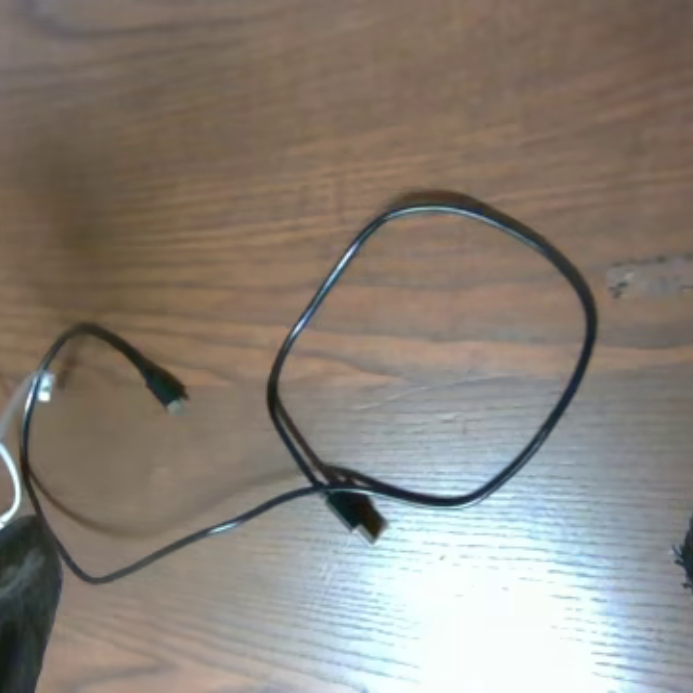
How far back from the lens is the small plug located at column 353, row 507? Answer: 33.6 cm
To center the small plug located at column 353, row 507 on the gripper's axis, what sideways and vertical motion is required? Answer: left by 0.2 cm / down by 14.8 cm
